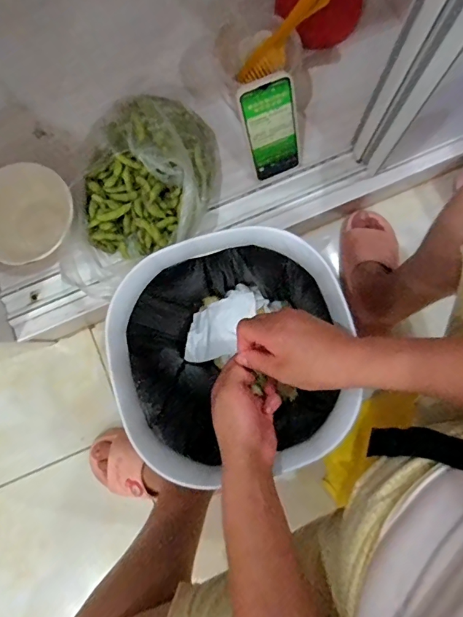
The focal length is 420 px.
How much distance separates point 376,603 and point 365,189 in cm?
52.6

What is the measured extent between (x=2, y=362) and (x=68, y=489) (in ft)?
0.86

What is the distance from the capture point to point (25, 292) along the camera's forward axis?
0.68 meters

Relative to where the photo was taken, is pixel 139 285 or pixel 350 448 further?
pixel 350 448

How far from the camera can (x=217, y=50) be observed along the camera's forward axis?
0.57 meters

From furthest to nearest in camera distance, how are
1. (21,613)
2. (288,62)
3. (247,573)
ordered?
(21,613), (288,62), (247,573)

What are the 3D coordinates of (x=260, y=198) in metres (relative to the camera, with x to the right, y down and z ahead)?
(0.046, -0.177, 0.654)

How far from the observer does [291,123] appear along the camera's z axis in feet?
1.87

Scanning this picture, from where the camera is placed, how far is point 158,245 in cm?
62.9

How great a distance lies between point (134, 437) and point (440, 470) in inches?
11.87

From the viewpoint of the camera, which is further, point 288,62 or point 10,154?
point 10,154

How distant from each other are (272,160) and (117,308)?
13.04 inches

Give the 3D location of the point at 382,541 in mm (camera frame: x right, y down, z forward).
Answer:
(123, 187, 346)

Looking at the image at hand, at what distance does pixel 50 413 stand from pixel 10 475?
0.13 meters

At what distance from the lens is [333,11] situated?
64.7cm

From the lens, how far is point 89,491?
0.76m

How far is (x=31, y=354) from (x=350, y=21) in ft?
2.67

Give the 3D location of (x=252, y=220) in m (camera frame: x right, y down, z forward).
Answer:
(0.033, -0.142, 0.653)

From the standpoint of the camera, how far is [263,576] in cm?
34.9

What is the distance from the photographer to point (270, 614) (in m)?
0.34

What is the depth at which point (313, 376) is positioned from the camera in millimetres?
378

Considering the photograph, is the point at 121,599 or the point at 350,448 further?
the point at 350,448

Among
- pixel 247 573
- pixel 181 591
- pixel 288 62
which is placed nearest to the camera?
pixel 247 573
